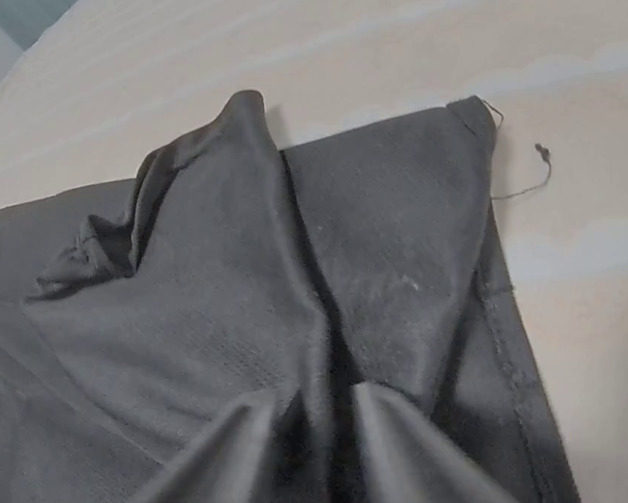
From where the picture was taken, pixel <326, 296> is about one hundred forty-three millimetres away.
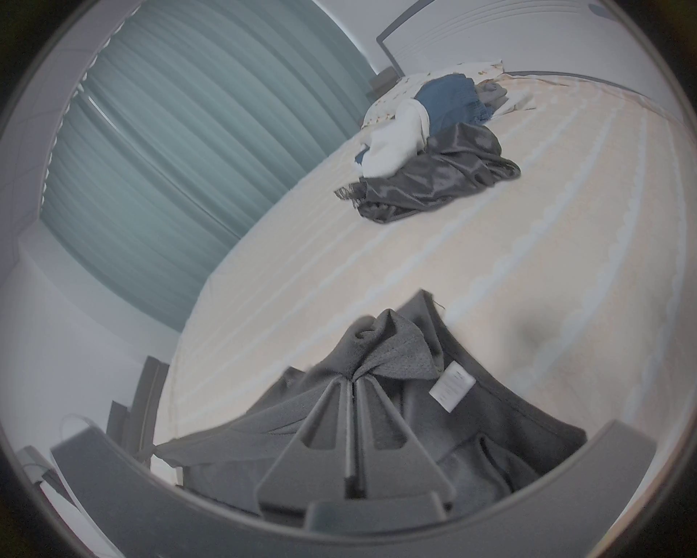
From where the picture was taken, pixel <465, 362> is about one hundred seventeen millimetres away.
